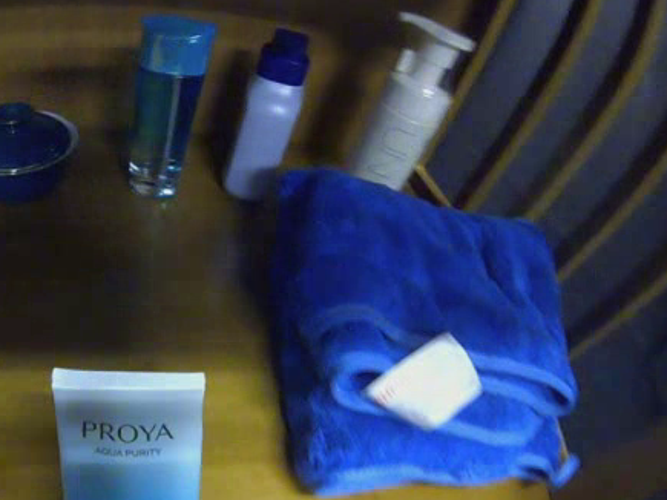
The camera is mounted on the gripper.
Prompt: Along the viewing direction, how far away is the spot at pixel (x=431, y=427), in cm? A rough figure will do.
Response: Approx. 19 centimetres

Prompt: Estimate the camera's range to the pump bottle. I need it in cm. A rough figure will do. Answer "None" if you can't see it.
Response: Approx. 31 centimetres

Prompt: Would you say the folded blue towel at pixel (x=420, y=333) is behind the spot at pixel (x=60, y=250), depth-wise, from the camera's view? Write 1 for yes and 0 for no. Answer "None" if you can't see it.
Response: 0

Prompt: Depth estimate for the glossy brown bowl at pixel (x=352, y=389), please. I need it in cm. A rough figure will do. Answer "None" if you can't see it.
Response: None

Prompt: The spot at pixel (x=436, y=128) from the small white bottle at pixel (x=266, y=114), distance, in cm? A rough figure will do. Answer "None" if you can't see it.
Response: Approx. 11 centimetres

